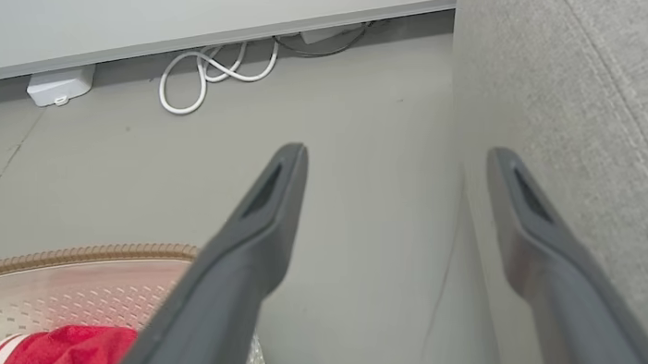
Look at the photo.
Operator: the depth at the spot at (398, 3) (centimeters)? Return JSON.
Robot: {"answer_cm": 65.7}
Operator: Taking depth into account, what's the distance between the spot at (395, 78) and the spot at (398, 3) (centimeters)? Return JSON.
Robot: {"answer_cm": 11.5}
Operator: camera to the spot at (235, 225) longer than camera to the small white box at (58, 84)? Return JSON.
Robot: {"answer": false}
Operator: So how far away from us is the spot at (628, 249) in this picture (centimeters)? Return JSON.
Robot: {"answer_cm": 13.2}
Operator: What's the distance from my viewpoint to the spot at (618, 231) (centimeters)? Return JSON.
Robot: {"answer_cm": 13.7}
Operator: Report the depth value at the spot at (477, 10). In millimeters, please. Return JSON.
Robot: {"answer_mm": 277}
